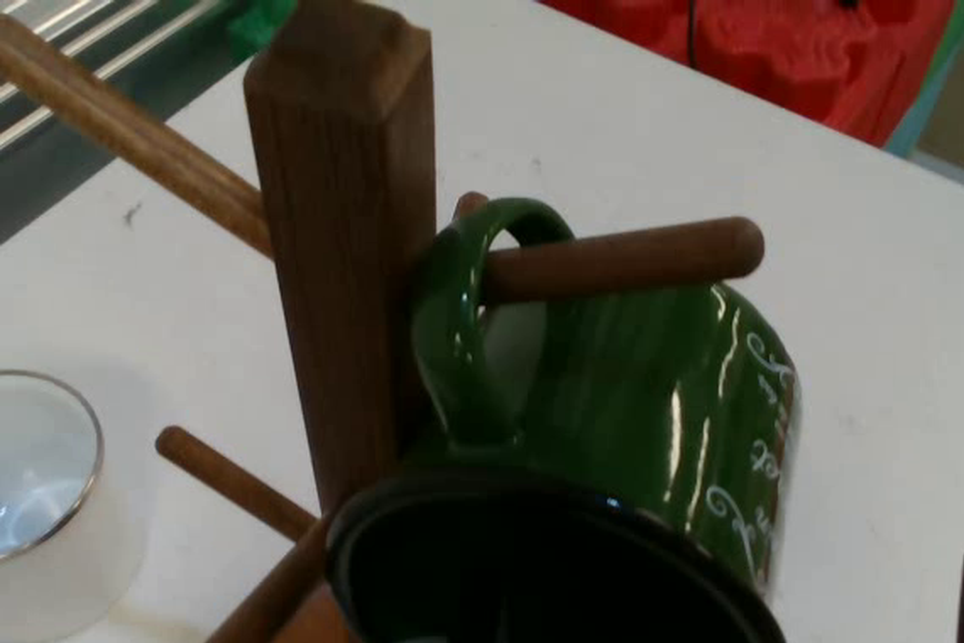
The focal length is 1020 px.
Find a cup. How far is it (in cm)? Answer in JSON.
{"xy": [70, 545], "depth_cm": 38.0}
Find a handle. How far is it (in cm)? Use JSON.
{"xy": [449, 339], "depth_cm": 16.9}
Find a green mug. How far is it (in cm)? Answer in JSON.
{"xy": [633, 486], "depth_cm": 17.0}
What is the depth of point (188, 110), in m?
0.621
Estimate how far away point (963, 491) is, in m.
0.493
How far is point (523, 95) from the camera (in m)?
0.652
